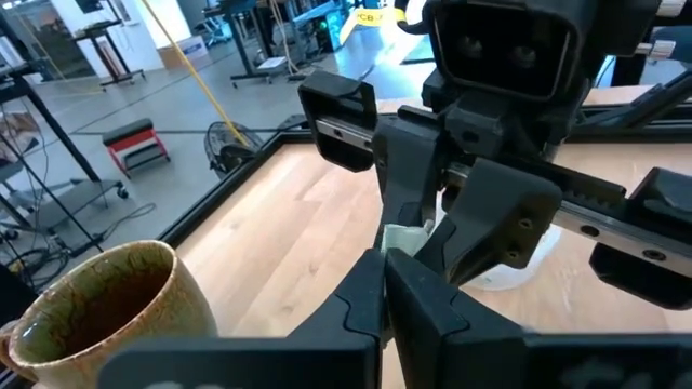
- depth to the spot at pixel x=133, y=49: 5.87 m.
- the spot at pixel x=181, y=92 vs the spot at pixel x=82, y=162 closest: The spot at pixel x=82, y=162.
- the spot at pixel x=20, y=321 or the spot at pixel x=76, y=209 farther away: The spot at pixel x=76, y=209.
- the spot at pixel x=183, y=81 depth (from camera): 5.42 m.
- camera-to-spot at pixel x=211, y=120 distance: 3.80 m.
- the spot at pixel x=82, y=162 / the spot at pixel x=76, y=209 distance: 0.40 m.
